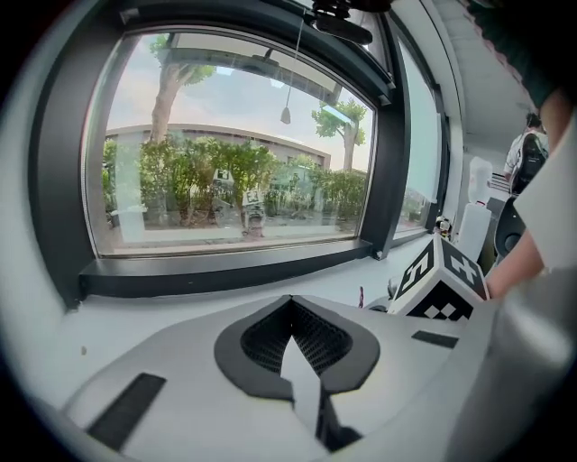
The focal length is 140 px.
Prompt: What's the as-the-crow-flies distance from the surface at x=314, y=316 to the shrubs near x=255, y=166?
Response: Around 32.2cm

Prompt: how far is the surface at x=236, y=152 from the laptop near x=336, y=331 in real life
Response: No laptop in this image

